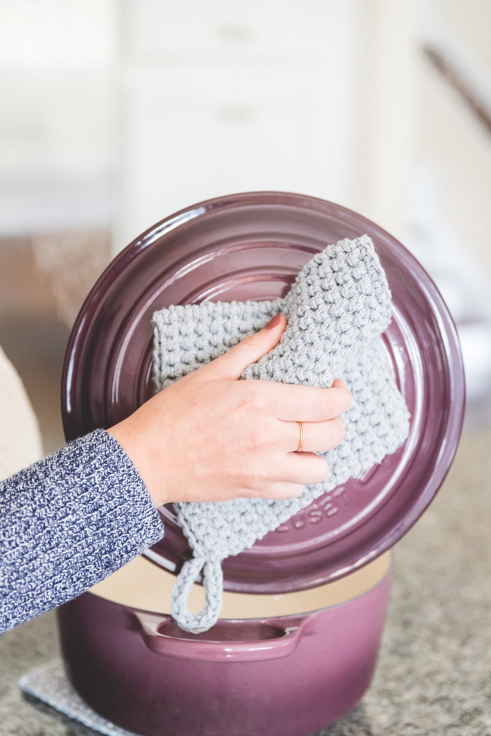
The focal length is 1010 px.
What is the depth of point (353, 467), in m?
0.724
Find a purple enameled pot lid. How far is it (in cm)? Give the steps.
Position in the image: (268, 271)
Endpoints: (138, 239), (421, 513)
Size in pixels = sqrt((421 - 138)**2 + (513 - 239)**2) = 394 px
Real size ~ 28.6 cm
Depth = focal length * real size / size in pixels = 1010 * 28.6 / 394 = 73.3 cm
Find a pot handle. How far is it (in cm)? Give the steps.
Position in the image: (216, 648)
Endpoints: (144, 637), (296, 646)
Size in pixels = sqrt((296 - 144)**2 + (646 - 637)**2) = 152 px
Real size ~ 10.3 cm
Depth = focal length * real size / size in pixels = 1010 * 10.3 / 152 = 68.4 cm
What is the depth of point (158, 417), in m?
0.653
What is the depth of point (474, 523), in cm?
108.2
